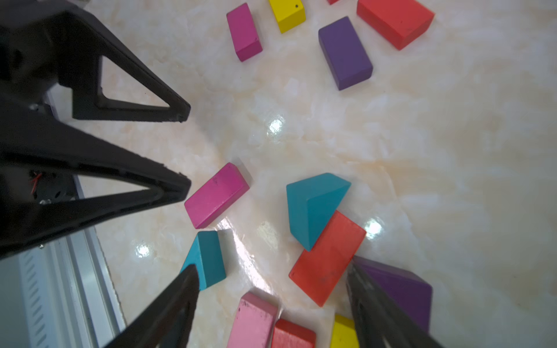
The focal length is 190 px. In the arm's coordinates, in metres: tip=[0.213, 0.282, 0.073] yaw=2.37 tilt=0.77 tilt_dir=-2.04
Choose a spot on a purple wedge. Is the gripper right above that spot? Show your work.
Purple wedge: pixel (401, 286)
Where the gripper would land: (296, 255)
Offset right in the image ≈ 0.065 m
Offset up in the image ≈ -0.008 m
Image right, in the arm's axes = (cos(yaw), sin(yaw)) = (cos(2.37), sin(2.37)) = (-0.717, 0.697)
Image up, in the arm's axes = (-sin(yaw), cos(yaw)) = (-0.697, -0.717)
Move = offset right × image right + offset up × image up = 0.065 × (-0.717, 0.697) + (-0.008) × (-0.697, -0.717) = (-0.041, 0.051) m
Goal = tip + move = (0.213, 0.282) + (-0.041, 0.051) = (0.172, 0.333) m
Distance to move = √((-0.041)² + 0.051²) = 0.065 m
Lined up (within 0.02 m)? 0.065 ≥ 0.02, so no
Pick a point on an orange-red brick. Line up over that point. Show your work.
Orange-red brick: pixel (328, 259)
Where the gripper would land: (296, 255)
Offset right in the image ≈ 0.025 m
Offset up in the image ≈ 0.001 m
Image right, in the arm's axes = (cos(yaw), sin(yaw)) = (cos(2.37), sin(2.37)) = (-0.717, 0.697)
Image up, in the arm's axes = (-sin(yaw), cos(yaw)) = (-0.697, -0.717)
Move = offset right × image right + offset up × image up = 0.025 × (-0.717, 0.697) + 0.001 × (-0.697, -0.717) = (-0.019, 0.017) m
Goal = tip + move = (0.213, 0.282) + (-0.019, 0.017) = (0.194, 0.299) m
Distance to move = √((-0.019)² + 0.017²) = 0.025 m
Lined up before moving (within 0.02 m)? 0.025 ≥ 0.02, so no
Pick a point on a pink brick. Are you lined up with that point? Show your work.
Pink brick: pixel (254, 322)
Where the gripper would land: (296, 255)
Offset right in the image ≈ -0.030 m
Offset up in the image ≈ -0.041 m
Image right, in the arm's axes = (cos(yaw), sin(yaw)) = (cos(2.37), sin(2.37)) = (-0.717, 0.697)
Image up, in the arm's axes = (-sin(yaw), cos(yaw)) = (-0.697, -0.717)
Move = offset right × image right + offset up × image up = -0.030 × (-0.717, 0.697) + (-0.041) × (-0.697, -0.717) = (0.050, 0.008) m
Goal = tip + move = (0.213, 0.282) + (0.050, 0.008) = (0.263, 0.290) m
Distance to move = √(0.050² + 0.008²) = 0.051 m
Lined up (within 0.02 m)? 0.051 ≥ 0.02, so no
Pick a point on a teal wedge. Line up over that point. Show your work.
Teal wedge: pixel (207, 259)
Where the gripper would land: (296, 255)
Offset right in the image ≈ -0.067 m
Offset up in the image ≈ -0.003 m
Image right, in the arm's axes = (cos(yaw), sin(yaw)) = (cos(2.37), sin(2.37)) = (-0.717, 0.697)
Image up, in the arm's axes = (-sin(yaw), cos(yaw)) = (-0.697, -0.717)
Move = offset right × image right + offset up × image up = -0.067 × (-0.717, 0.697) + (-0.003) × (-0.697, -0.717) = (0.050, -0.045) m
Goal = tip + move = (0.213, 0.282) + (0.050, -0.045) = (0.263, 0.237) m
Distance to move = √(0.050² + (-0.045)²) = 0.067 m
Lined up before moving (within 0.02 m)? 0.067 ≥ 0.02, so no
